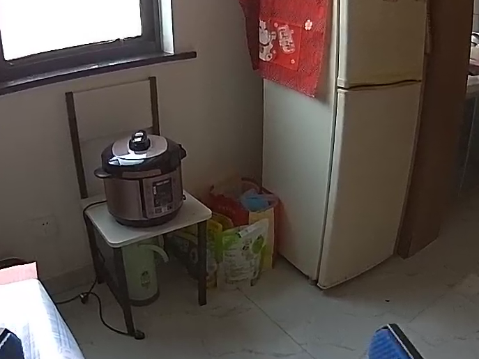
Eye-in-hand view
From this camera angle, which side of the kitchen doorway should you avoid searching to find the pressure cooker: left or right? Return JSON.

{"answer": "right"}

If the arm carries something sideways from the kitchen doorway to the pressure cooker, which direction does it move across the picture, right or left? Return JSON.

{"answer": "left"}

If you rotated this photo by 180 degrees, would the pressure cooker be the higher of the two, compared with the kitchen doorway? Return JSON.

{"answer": "yes"}

